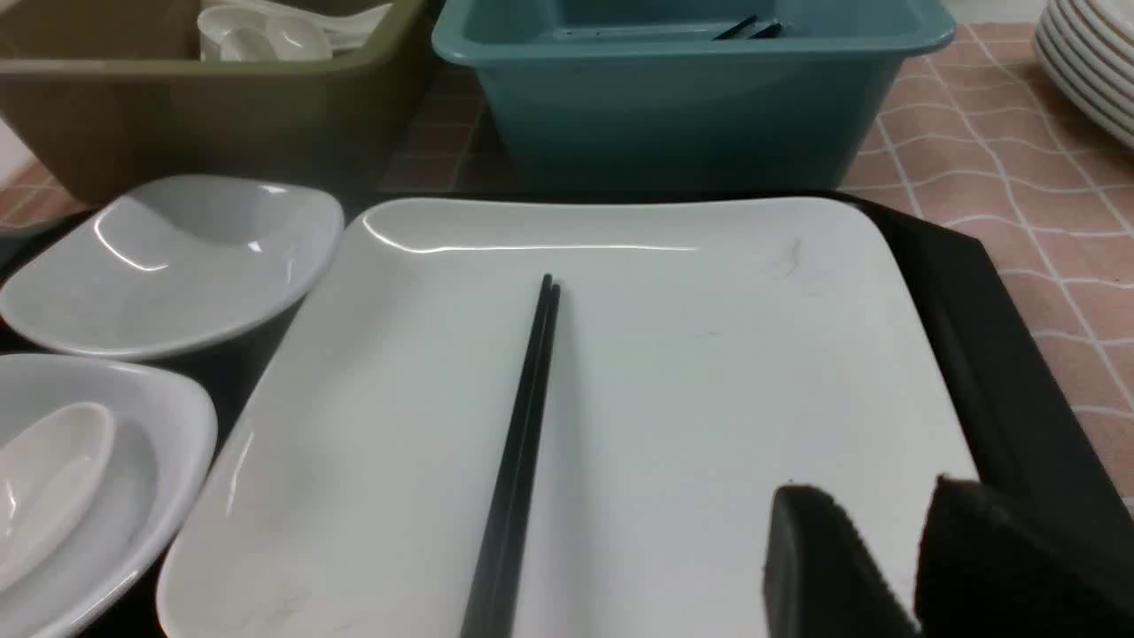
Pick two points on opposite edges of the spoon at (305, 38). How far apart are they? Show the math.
True span ≈ 4.0 cm
Endpoints: (267, 38), (327, 38)
Apparent span = 327 - 267 = 60 px
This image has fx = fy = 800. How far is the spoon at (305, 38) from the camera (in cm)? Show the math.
Depth = focal length × true span / apparent span = 800 × 4.0 / 60 = 53.3 cm
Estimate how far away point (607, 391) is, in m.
0.323
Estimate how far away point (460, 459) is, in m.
0.300
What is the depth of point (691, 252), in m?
0.383
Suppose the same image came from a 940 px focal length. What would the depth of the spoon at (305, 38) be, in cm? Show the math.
Depth = focal length × true span / apparent span = 940 × 4.0 / 60 = 62.7 cm
